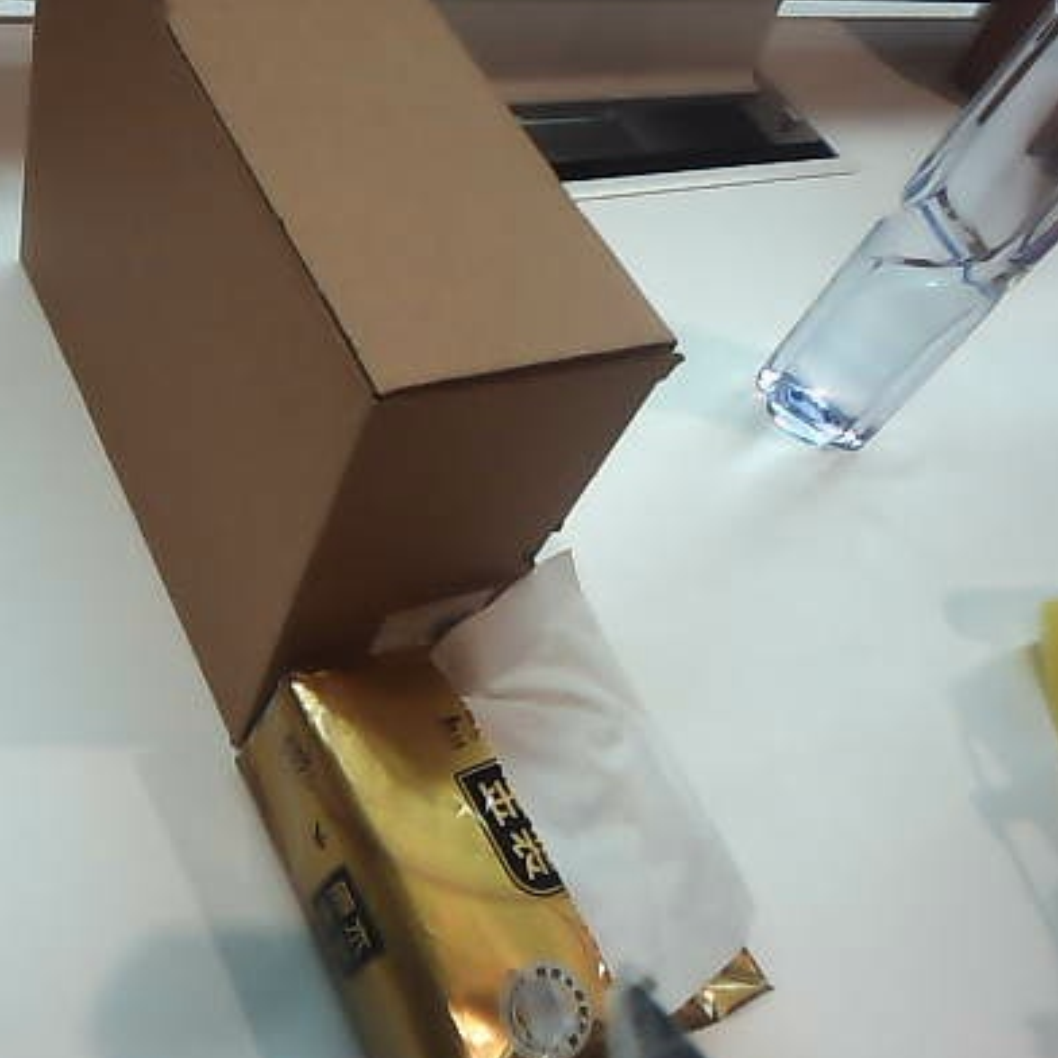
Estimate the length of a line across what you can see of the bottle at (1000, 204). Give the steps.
True size: about 6.1 cm
Opposite edges: (937, 146), (1048, 249)
Size in the image = sqrt((1048 - 937)^2 + (249 - 146)^2) = 151 px
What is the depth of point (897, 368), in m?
0.554
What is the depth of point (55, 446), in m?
0.455
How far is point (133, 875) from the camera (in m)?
0.367
